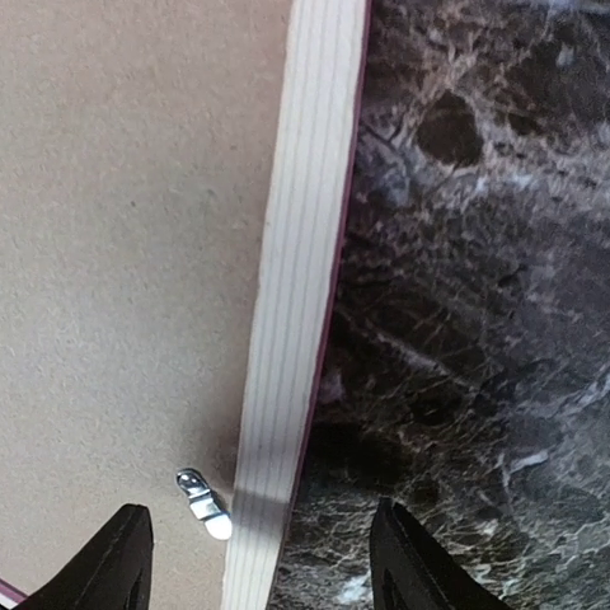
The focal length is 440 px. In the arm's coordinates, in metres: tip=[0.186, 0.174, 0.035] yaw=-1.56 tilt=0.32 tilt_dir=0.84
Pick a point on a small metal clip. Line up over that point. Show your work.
Small metal clip: pixel (209, 508)
Where the gripper would land: (278, 485)
Gap right in the picture ≈ -0.022 m
Gap up in the picture ≈ -0.014 m
Picture right, in the arm's axes = (cos(yaw), sin(yaw)) = (cos(-1.56), sin(-1.56)) = (0.011, -1.000)
Picture up, in the arm's axes = (-sin(yaw), cos(yaw)) = (1.000, 0.011)
Move = gap right * picture right + gap up * picture up = -0.022 * (0.011, -1.000) + (-0.014) * (1.000, 0.011) = (-0.014, 0.022) m
New position = tip + move = (0.186, 0.174) + (-0.014, 0.022) = (0.172, 0.196) m
Length of the move = sqrt((-0.014)^2 + 0.022^2) = 0.026 m
Lined up already (within 0.02 m)? 0.026 >= 0.02, so no
